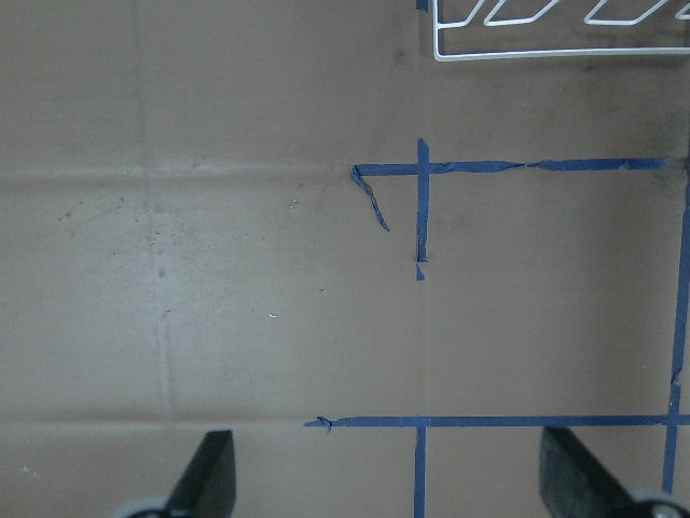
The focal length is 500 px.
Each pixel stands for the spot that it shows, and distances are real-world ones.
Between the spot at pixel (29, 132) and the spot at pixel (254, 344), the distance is 28.5 cm.
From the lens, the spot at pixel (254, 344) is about 48.1 cm away.
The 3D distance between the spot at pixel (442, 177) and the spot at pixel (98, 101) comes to 31.9 cm.
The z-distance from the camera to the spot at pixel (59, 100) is 45.4 cm.
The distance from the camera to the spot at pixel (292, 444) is 49.5 cm.
